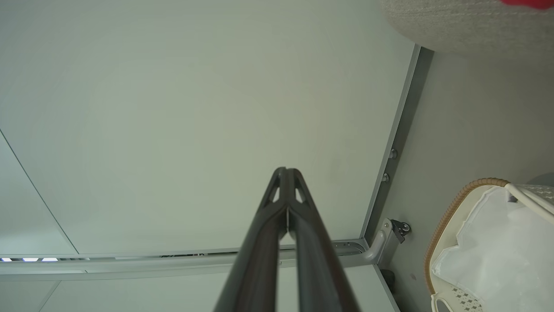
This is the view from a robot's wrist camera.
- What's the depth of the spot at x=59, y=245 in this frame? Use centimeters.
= 78.4
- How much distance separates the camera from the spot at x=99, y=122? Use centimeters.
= 59.7
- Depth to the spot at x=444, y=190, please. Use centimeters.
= 57.1
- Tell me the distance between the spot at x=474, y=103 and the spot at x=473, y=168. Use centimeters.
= 14.8
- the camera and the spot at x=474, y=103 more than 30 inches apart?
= no
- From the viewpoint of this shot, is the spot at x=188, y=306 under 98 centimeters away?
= yes
